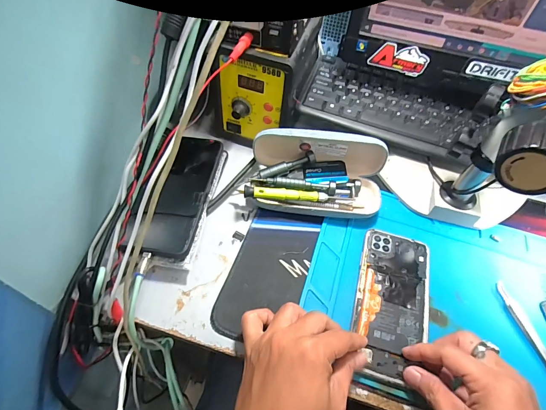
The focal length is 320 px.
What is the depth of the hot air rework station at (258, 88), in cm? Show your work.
Opposite edges: (282, 21), (237, 143)
Physical size parallel to the image plane ≈ 17.8 cm
Apparent size = √((282 - 237)² + (143 - 21)²) = 130 px
Depth = focal length · physical size / apparent size = 320 · 17.8 / 130 = 43.8 cm
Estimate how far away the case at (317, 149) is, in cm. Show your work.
Opposite edges: (243, 189), (381, 204)
Physical size parallel to the image plane ≈ 16.8 cm
Apparent size = √((381 - 243)² + (204 - 189)²) = 139 px
Depth = focal length · physical size / apparent size = 320 · 16.8 / 139 = 38.7 cm
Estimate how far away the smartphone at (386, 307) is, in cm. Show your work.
Opposite edges: (402, 236), (381, 380)
Physical size parallel to the image plane ≈ 15.2 cm
Apparent size = √((402 - 381)² + (380 - 236)²) = 146 px
Depth = focal length · physical size / apparent size = 320 · 15.2 / 146 = 33.3 cm
